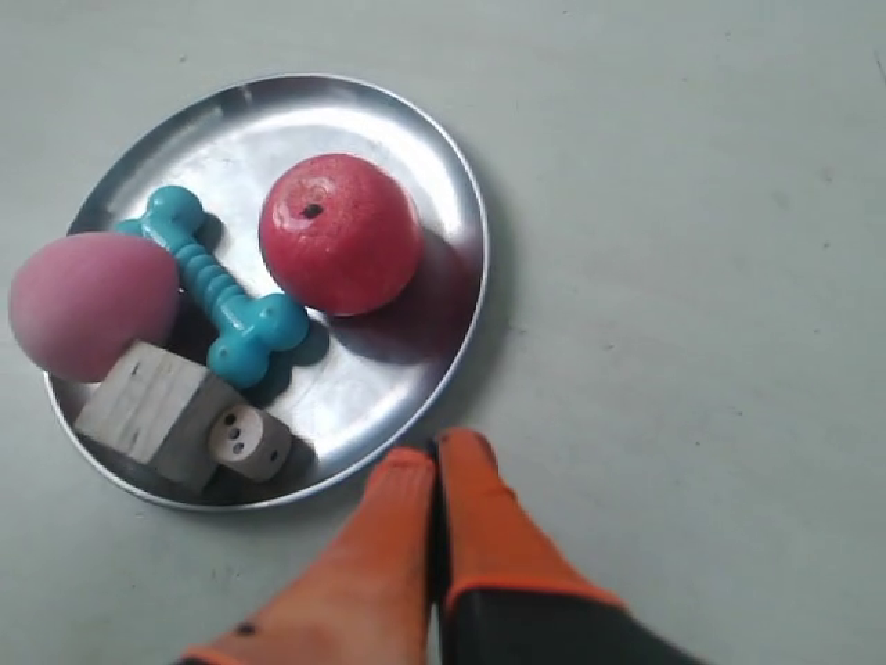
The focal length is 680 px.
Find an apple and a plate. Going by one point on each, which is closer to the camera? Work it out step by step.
Apple: pixel (339, 229), depth ≈ 31.8 cm
Plate: pixel (364, 377), depth ≈ 36.3 cm
Comparison: 31.8 < 36.3
Closer to the camera: apple
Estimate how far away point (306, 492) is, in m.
0.328
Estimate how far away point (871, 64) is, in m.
0.373
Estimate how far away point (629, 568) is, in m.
0.301
